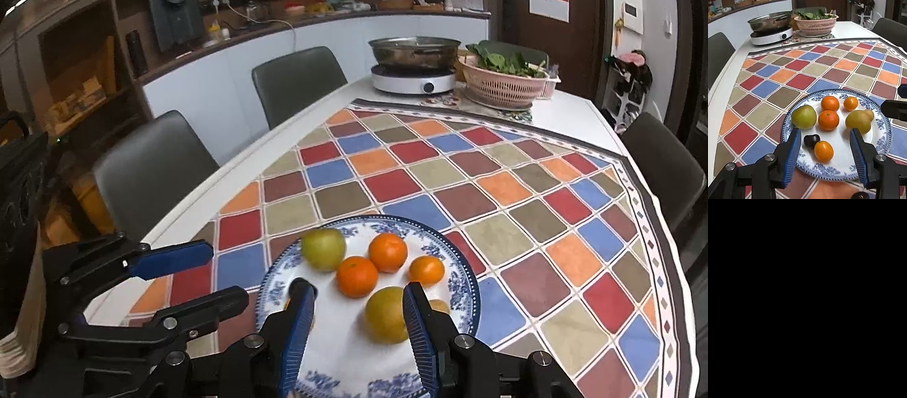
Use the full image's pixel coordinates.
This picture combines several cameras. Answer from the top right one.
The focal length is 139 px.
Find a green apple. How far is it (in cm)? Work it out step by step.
Position in the image: (804, 117)
Edge pixels: (794, 124), (815, 110)
Size in the image = sqrt((815 - 794)**2 + (124 - 110)**2) = 25 px
Physical size ~ 4.8 cm
Depth = focal length * physical size / size in the image = 139 * 4.8 / 25 = 26.7 cm
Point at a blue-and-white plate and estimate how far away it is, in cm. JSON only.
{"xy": [883, 141], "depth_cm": 23.3}
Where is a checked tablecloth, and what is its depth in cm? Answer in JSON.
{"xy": [822, 69], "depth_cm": 44.4}
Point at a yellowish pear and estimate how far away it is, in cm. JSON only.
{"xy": [858, 121], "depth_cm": 23.4}
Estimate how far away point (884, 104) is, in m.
0.13
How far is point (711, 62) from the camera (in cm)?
56.3
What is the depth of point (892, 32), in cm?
71.3
